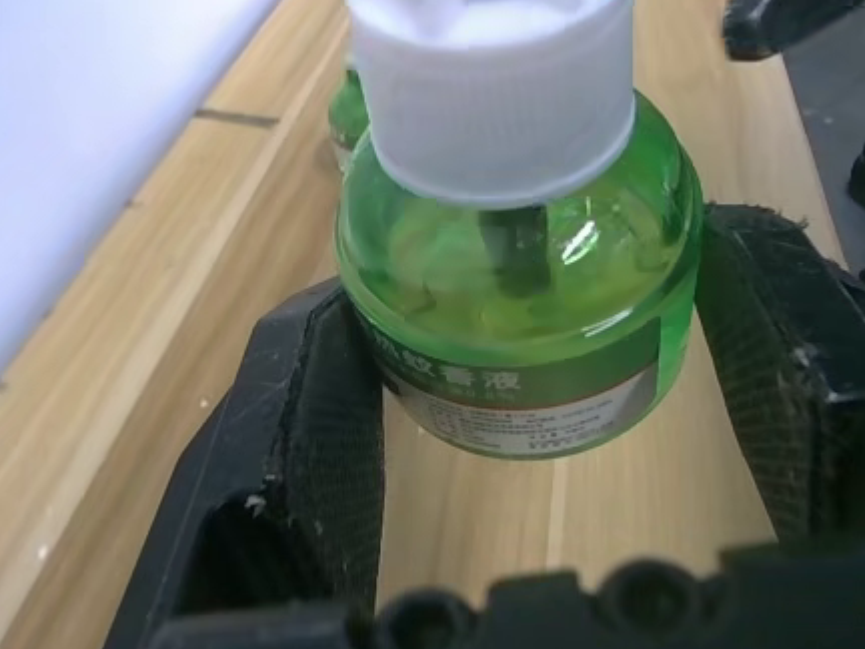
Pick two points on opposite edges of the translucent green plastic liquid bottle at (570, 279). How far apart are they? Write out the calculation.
True size ~ 3.6 cm
Opposite edges: (361, 313), (697, 259)
Size in pixels = sqrt((697 - 361)**2 + (313 - 259)**2) = 340 px
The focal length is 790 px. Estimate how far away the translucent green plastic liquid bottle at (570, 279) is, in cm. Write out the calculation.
Distance = focal length * true size / size in pixels = 790 * 3.6 / 340 = 8.4 cm
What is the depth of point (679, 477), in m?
0.22
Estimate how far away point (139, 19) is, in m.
0.33
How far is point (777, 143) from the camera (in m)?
0.37
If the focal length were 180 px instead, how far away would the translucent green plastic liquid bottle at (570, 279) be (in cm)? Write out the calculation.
Distance = focal length * true size / size in pixels = 180 * 3.6 / 340 = 1.9 cm
